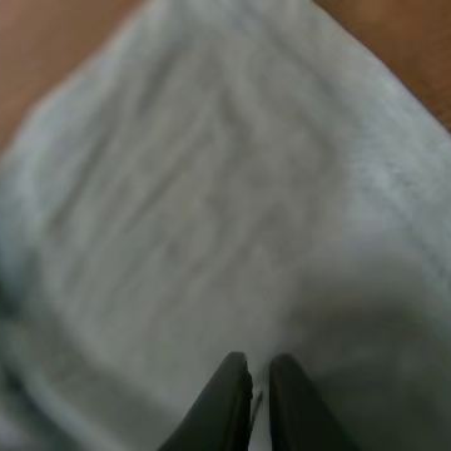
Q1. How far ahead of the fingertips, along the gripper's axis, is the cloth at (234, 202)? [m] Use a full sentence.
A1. The cloth at (234, 202) lies ahead of the gripper tips, along the gripper axis, by 0.040 metres.

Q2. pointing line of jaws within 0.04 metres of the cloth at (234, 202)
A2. Yes

